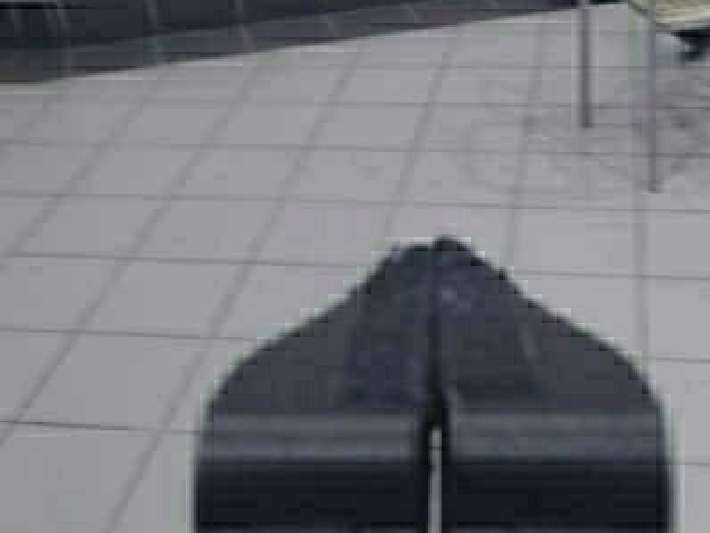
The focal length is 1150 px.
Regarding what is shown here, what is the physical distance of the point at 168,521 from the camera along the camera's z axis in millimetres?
1845

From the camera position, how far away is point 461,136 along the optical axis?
2.850m

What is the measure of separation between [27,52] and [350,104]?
1.108m

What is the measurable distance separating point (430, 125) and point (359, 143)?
193mm

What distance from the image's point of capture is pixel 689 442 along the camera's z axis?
1.842 meters

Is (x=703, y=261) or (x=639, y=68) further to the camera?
(x=639, y=68)

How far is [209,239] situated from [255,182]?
26.0cm

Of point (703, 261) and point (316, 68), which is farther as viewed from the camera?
point (316, 68)

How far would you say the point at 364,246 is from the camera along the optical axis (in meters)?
2.463

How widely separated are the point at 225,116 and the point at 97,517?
144.7 centimetres

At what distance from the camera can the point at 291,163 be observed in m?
2.821

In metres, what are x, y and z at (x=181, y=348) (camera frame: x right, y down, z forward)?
(-0.325, 0.154, 2.230)

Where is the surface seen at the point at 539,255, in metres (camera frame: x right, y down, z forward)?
(0.379, -0.021, 2.357)

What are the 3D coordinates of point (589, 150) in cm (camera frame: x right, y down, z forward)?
(56.1, -27.8, 272.3)

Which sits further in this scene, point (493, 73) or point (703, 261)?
point (493, 73)

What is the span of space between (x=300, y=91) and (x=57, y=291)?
1.006 metres

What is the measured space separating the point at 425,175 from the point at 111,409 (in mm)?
961

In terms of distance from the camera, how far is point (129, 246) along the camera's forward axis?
8.443ft

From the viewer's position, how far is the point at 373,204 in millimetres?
2612

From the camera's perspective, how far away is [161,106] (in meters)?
3.188

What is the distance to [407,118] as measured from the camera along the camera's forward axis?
2967 millimetres
